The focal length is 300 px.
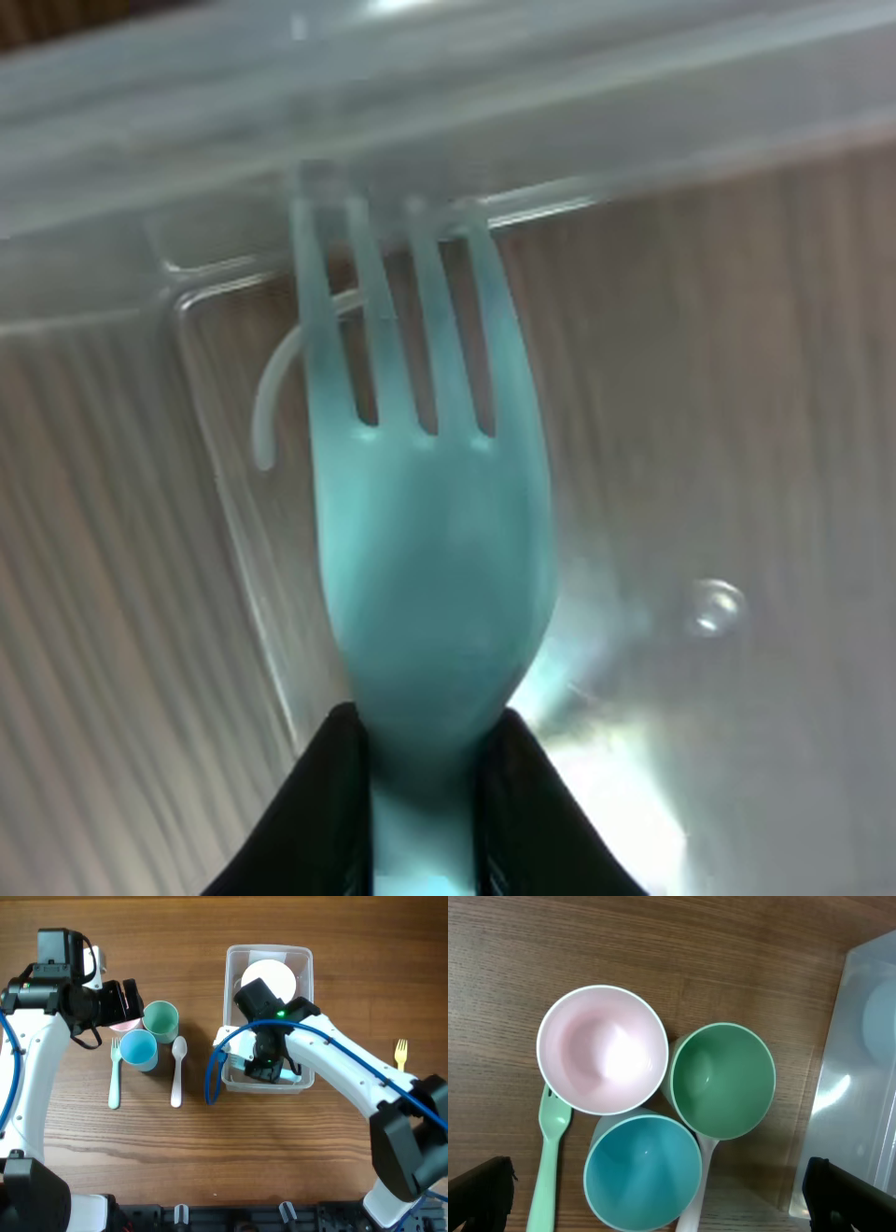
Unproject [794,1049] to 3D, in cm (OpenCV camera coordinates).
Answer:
(12.4, -1.5, 31.1)

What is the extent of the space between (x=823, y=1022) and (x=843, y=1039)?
0.103 ft

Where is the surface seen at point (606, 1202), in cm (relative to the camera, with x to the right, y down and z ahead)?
(-4.3, 9.1, 19.7)

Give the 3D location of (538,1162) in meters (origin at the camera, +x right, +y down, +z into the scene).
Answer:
(-0.112, 0.082, 0.248)

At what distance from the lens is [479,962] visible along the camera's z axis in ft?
0.74

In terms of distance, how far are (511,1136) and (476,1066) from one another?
0.204 ft

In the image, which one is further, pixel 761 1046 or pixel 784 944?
pixel 784 944

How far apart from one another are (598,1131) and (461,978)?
0.16 metres

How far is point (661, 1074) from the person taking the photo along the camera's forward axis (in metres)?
0.19

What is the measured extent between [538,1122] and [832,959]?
32.4 centimetres

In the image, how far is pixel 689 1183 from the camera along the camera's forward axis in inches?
8.04

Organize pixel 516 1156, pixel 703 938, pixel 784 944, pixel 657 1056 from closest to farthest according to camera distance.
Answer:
pixel 657 1056 < pixel 516 1156 < pixel 703 938 < pixel 784 944

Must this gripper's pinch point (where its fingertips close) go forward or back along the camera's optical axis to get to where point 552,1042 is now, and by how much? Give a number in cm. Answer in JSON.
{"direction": "forward", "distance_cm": 8.5}

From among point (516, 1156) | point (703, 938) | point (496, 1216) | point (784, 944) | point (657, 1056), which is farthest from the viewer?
point (784, 944)

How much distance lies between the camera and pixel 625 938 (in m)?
0.26

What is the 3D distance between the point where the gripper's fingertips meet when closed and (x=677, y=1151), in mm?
137

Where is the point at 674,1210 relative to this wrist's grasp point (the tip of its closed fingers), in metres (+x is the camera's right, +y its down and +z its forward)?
(0.006, 0.063, 0.104)

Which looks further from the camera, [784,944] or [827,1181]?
[784,944]

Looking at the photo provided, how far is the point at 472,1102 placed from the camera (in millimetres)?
230

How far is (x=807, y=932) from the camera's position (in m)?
0.31

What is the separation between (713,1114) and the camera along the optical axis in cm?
24.2

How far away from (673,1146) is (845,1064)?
177 mm

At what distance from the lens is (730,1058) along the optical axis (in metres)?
0.25

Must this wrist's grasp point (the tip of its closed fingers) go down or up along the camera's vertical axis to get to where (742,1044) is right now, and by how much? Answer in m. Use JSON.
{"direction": "up", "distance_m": 0.048}

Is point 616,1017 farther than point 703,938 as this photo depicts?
No

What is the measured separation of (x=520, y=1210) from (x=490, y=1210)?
0.20 metres

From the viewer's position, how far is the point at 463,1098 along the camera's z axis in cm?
22.8
